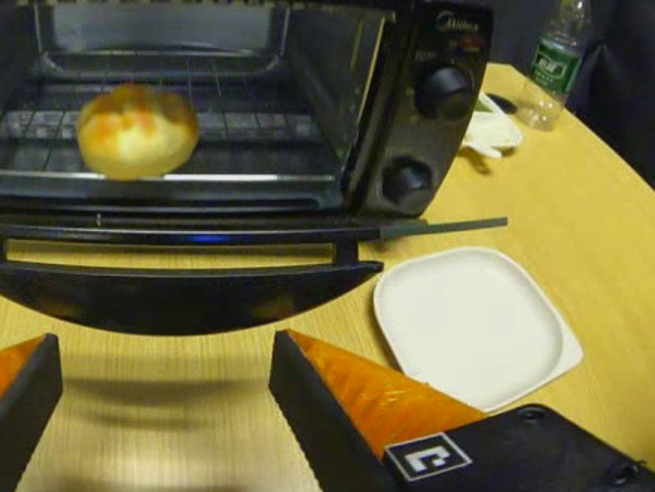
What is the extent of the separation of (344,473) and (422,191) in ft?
0.704

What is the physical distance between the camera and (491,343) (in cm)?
29.3

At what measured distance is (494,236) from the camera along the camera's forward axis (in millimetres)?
378

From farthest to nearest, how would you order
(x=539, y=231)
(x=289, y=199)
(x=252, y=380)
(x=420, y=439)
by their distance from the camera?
1. (x=539, y=231)
2. (x=289, y=199)
3. (x=252, y=380)
4. (x=420, y=439)

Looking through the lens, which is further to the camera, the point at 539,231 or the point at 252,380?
the point at 539,231

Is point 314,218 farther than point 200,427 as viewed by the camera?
Yes

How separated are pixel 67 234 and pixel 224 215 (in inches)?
3.75

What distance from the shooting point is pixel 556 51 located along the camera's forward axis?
471 mm

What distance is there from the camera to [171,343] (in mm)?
253

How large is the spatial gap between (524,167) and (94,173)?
41.0cm

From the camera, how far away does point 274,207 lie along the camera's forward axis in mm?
289

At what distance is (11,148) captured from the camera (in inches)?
9.98

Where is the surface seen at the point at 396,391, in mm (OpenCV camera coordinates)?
(21, 44, 123)

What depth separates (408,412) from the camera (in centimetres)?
11.2

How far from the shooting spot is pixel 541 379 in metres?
0.275

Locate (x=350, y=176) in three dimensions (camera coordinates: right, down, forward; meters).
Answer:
(0.014, -0.047, 0.287)

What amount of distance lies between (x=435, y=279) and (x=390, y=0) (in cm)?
20.1

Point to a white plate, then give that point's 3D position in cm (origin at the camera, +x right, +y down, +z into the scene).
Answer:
(477,325), at (10.0, 6.2, 30.1)

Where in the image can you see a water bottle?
(557, 49)
